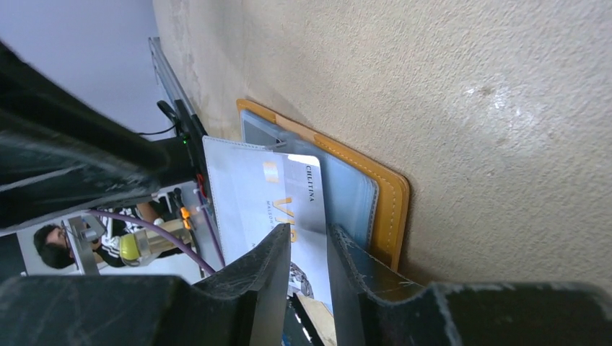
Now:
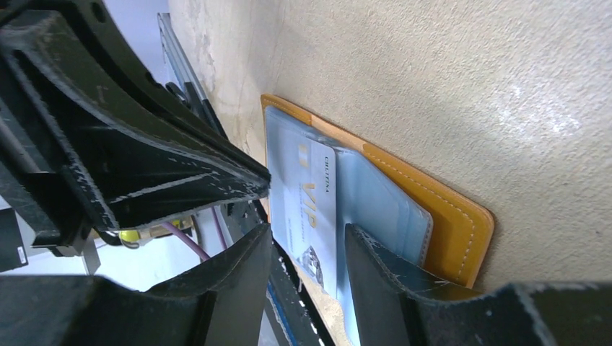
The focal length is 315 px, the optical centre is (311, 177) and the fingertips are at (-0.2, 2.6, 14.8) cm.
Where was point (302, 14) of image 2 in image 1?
[261, 28]
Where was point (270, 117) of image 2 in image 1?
[245, 120]
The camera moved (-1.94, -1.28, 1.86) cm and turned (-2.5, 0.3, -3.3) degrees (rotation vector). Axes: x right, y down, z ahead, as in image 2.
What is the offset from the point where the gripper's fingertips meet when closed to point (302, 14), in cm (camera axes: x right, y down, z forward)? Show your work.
Same point in image 1: (261, 28)
Lens distortion: small
Without the rotation = (261, 28) rotated by (2.5, -0.3, 3.3) degrees = (267, 8)
Shift in x = 267 - 302 = -35 px
Pixels from centre = 267 - 311 = -44 px
Depth = (focal length * move right - pixels from centre * move ahead) / shift = (315 * (-1.94) - (-44) * 1.86) / (-35) = (-611.1 - (-81.84)) / (-35) = -529.26 / (-35) = 15.1 cm
Right of the camera = (x - centre x) * depth / focal length = (302 - 311) * 15.1 / 315 = -0.4 cm
Down from the camera = (y - centre y) * depth / focal length = (14 - 177) * 15.1 / 315 = -7.8 cm
Offset = (right, down, depth) - fingertips = (-0.4, -7.8, 15.1) - (-0.2, 2.6, 14.8) = (-0.2, -10.4, 0.3) cm
Between the fingers? no
